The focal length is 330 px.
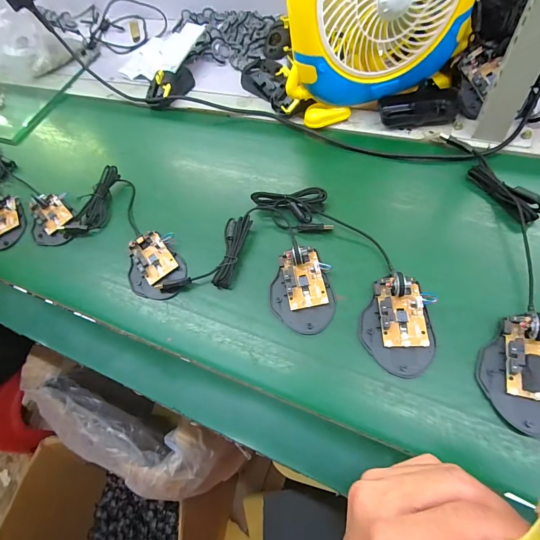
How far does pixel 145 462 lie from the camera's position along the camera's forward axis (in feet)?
1.772

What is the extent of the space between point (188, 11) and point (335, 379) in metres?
0.836

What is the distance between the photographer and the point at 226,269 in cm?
41.0

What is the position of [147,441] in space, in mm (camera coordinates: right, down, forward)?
(-234, 328, 627)

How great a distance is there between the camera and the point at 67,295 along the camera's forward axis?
17.89 inches

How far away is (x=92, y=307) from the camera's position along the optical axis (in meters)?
0.439

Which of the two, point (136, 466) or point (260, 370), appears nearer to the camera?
point (260, 370)

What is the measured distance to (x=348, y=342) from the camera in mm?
354

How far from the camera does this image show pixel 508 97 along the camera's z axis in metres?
0.391

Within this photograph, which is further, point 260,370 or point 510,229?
point 510,229

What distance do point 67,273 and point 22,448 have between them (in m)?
0.644

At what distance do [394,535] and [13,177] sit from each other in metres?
0.722

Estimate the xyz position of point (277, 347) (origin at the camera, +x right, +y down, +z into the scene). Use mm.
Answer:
(9, 87, 364)

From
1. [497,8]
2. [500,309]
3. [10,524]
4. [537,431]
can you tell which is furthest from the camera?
[10,524]

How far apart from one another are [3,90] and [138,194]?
50.7 cm

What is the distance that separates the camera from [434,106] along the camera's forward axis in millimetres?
471

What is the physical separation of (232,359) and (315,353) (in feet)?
0.302

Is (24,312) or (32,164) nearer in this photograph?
(24,312)

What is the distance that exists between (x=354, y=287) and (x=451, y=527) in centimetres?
24.5

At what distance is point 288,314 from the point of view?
1.243 ft

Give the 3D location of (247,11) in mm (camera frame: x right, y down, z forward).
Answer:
(-46, -535, 676)

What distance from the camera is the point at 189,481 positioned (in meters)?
0.526

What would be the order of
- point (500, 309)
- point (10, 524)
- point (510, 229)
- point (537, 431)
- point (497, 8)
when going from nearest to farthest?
point (537, 431), point (500, 309), point (510, 229), point (497, 8), point (10, 524)
